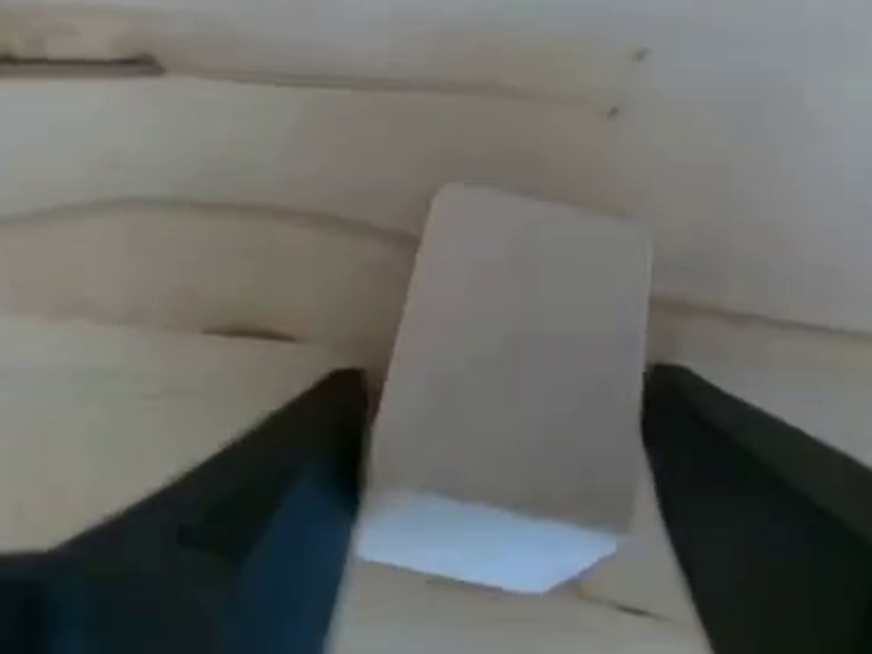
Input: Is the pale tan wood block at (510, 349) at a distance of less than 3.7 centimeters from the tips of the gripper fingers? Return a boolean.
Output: True
